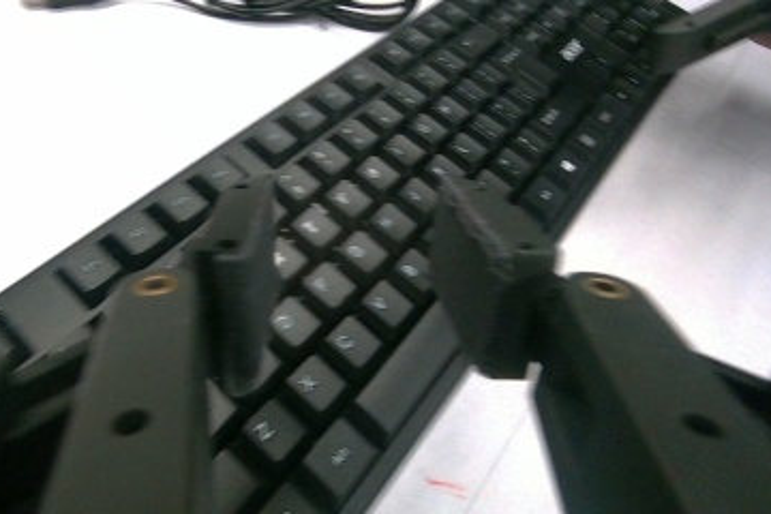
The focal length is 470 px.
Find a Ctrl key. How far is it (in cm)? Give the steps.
Location: (337, 463)
Edge pixels: (318, 487), (360, 435)
Size in pixels = √((360 − 318)² + (487 − 435)²) = 67 px
Actual size ≈ 1.9 cm
Distance from the camera = focal length × actual size ÷ size in pixels = 470 × 1.9 ÷ 67 = 13.3 cm
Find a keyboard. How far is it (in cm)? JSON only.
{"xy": [502, 95], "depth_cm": 23.1}
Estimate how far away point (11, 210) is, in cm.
17.8
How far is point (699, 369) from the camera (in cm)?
6.2
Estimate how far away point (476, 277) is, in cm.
9.1
